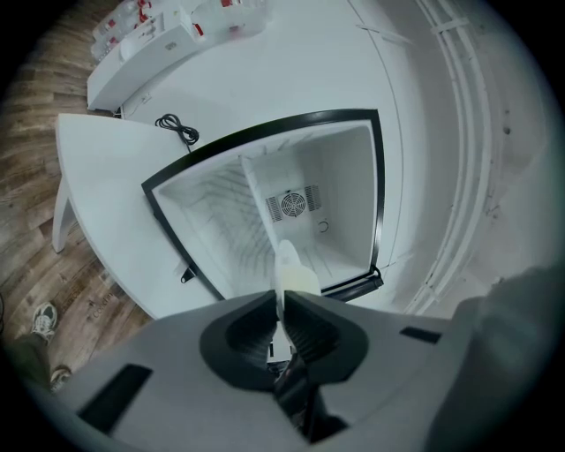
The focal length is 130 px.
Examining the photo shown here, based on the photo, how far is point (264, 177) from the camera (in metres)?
0.394

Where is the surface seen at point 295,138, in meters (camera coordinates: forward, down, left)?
(0.198, -0.147, -0.023)

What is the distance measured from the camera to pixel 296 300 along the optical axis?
9.0 cm

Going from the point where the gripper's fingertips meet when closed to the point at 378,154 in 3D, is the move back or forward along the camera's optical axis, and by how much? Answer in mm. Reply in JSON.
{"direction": "forward", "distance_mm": 87}

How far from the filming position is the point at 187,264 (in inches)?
10.51

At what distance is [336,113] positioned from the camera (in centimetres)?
16.4

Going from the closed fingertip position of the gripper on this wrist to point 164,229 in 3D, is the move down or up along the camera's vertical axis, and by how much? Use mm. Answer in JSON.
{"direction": "up", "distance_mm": 47}

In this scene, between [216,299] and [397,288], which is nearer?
[216,299]

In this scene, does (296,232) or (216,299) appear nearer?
(216,299)

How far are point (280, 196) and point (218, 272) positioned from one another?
288 mm

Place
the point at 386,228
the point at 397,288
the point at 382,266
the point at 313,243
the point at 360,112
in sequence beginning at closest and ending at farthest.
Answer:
the point at 360,112
the point at 313,243
the point at 386,228
the point at 382,266
the point at 397,288

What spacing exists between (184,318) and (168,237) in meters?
0.281

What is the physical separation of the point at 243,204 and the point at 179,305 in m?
0.331

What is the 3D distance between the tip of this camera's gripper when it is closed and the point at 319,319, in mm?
46

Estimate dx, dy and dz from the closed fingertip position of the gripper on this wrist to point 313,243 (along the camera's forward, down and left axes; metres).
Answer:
(0.395, 0.013, -0.118)

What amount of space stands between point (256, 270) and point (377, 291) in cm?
207.6

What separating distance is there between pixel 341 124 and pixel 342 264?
1.189ft

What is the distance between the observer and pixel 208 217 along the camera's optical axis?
351 mm

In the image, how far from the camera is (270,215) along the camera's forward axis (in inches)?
17.80

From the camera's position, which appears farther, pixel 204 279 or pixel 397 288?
pixel 397 288

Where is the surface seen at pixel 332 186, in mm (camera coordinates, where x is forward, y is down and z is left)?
(394, -124, -160)

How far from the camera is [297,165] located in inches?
15.24

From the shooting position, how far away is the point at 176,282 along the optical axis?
0.233 m

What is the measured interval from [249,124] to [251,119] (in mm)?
21

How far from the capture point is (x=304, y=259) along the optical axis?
1.473ft

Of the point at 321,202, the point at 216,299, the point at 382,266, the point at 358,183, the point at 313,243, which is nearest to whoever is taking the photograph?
the point at 358,183

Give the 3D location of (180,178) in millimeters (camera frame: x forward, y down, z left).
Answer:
(189, -81, 172)
